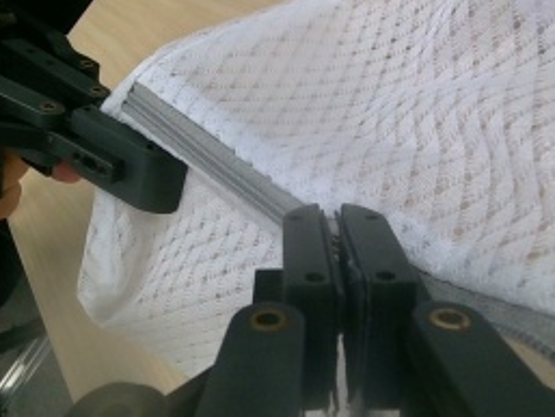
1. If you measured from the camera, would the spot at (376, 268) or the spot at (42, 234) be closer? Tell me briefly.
Going with the spot at (376, 268).
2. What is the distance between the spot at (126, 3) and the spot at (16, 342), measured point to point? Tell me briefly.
Just about 121.5 centimetres.
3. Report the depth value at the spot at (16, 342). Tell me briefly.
About 128.8 centimetres from the camera.
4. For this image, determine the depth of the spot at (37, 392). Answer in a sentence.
It's roughly 125.2 centimetres from the lens.
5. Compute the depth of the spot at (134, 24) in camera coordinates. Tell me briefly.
About 34.8 centimetres.
